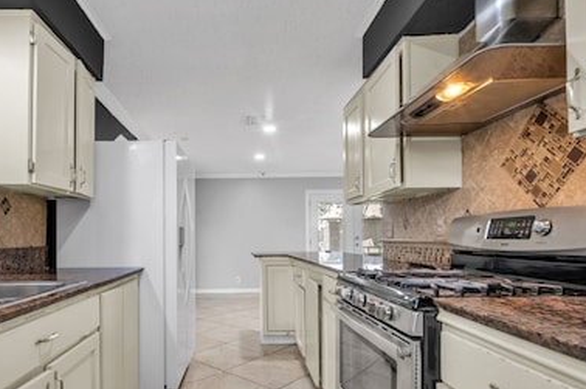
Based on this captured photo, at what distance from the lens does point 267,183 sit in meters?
7.45

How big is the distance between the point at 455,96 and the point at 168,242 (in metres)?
1.77

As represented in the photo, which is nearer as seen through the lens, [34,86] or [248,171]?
[34,86]

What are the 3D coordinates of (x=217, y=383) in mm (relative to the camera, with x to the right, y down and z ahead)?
(-586, 1443, 2559)

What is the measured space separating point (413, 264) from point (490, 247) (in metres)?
0.78

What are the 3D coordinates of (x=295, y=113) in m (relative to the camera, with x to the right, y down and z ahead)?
(-0.03, -0.81, 4.03)

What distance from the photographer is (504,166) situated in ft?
6.16

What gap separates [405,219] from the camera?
2810 millimetres

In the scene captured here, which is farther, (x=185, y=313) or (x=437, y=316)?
(x=185, y=313)

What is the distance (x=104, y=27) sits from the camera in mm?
2269

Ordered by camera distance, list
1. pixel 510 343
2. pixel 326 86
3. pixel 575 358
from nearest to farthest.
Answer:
pixel 575 358 → pixel 510 343 → pixel 326 86

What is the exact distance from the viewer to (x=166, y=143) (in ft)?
7.91

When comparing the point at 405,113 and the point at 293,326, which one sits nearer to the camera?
the point at 405,113

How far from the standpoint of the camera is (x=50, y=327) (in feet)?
3.39

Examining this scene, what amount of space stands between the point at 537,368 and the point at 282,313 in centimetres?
311

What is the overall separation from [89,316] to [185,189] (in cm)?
149

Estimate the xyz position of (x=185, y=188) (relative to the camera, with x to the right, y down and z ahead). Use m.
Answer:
(-0.86, -0.03, 2.75)

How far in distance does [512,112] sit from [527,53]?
585mm

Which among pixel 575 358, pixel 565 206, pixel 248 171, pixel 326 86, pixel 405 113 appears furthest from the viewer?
pixel 248 171

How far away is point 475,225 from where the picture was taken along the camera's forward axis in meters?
1.80

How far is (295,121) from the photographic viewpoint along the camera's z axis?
4279mm

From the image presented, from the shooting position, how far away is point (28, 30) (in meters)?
1.66

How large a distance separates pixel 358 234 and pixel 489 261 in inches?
102
